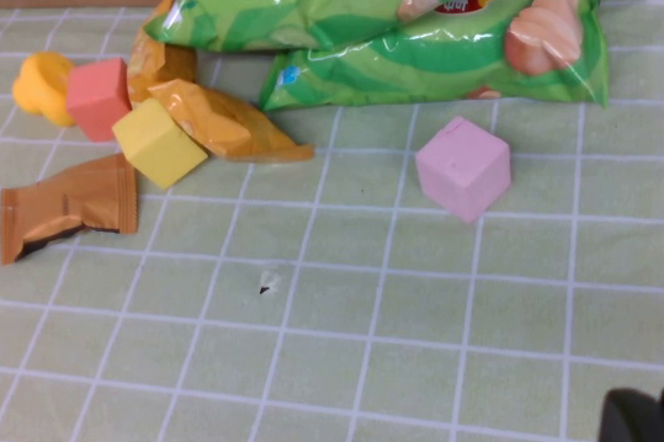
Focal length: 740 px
Q1. I'm curious how wide the pink cube is.
A1. Approximately 0.048 m.

Q2. please estimate depth for the pink cube
A2. It's roughly 0.379 m from the lens.

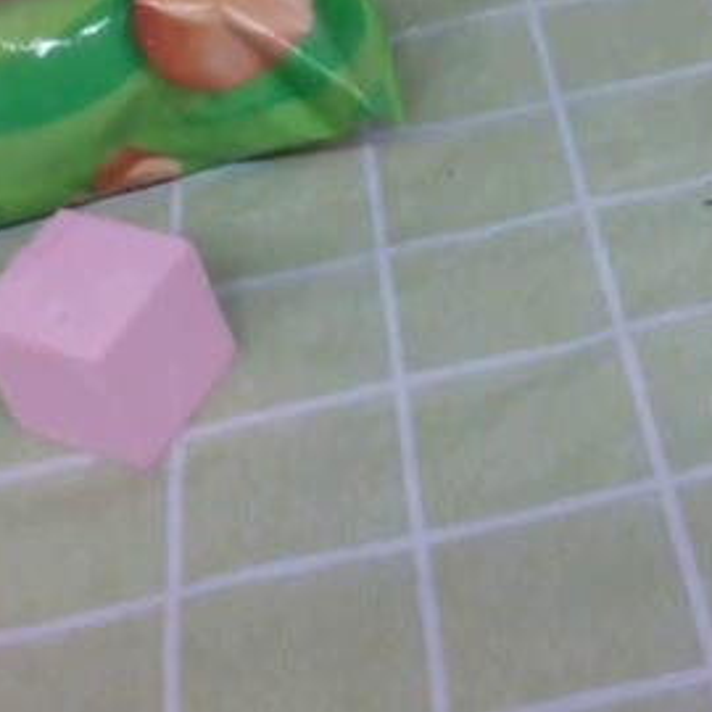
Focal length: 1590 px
Q3. please estimate depth for the pink cube
A3. It's roughly 0.312 m from the lens.

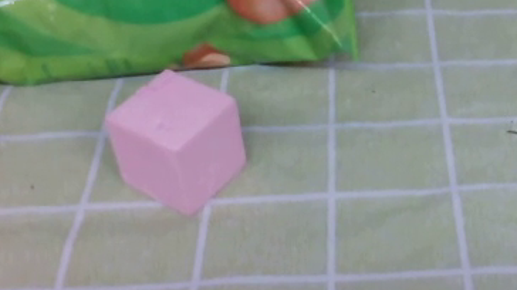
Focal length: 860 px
Q4. please estimate depth for the pink cube
A4. It's roughly 0.308 m from the lens.

